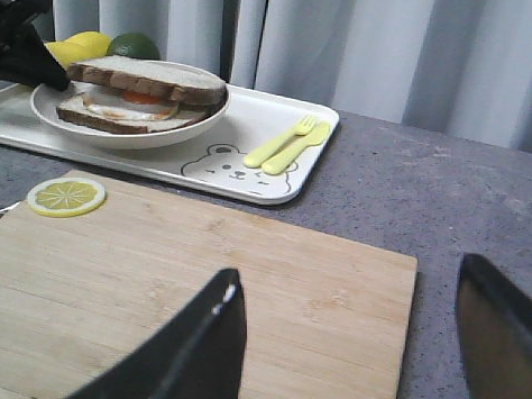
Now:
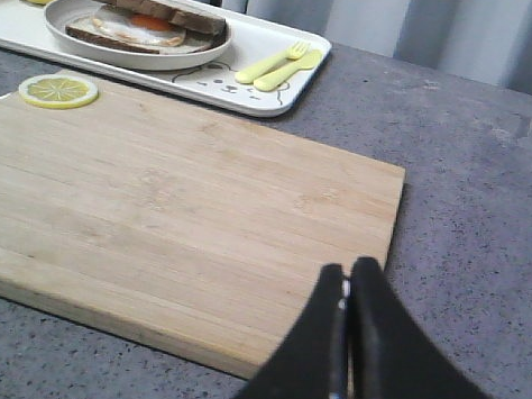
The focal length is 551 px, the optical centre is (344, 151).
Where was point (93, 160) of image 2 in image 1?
[99, 275]
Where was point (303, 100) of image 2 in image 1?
[312, 181]
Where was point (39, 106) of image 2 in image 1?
[47, 215]
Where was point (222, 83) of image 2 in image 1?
[231, 169]
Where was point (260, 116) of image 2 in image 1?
[269, 204]
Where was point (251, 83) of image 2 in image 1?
[260, 167]
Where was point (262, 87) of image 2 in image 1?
[270, 170]
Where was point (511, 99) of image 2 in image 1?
[523, 162]
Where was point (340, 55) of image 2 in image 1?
[349, 125]
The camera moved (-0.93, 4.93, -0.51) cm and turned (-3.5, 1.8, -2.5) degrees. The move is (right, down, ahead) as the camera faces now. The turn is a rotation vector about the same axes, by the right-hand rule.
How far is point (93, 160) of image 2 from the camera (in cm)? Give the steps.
Match in image 1: (99, 275)
Lens distortion: small
Without the rotation = (99, 275) rotated by (3.5, -1.8, 2.5) degrees = (76, 230)
Shift in y = 230 - 160 = 70 px
Pixels from centre = 230 - 151 = 79 px
Depth = (focal length * move down - pixels from centre * move ahead) / shift = (551 * 4.93 - 79 * (-0.51)) / 70 = (2716.43 - (-40.29)) / 70 = 2756.72 / 70 = 39.4 cm
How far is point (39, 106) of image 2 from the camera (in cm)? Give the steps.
Match in image 1: (47, 215)
Lens distortion: small
Without the rotation = (47, 215) rotated by (3.5, -1.8, 2.5) degrees = (24, 168)
Shift in y = 168 - 106 = 62 px
Pixels from centre = 168 - 151 = 17 px
Depth = (focal length * move down - pixels from centre * move ahead) / shift = (551 * 4.93 - 17 * (-0.51)) / 62 = (2716.43 - (-8.67)) / 62 = 2725.1 / 62 = 44.0 cm
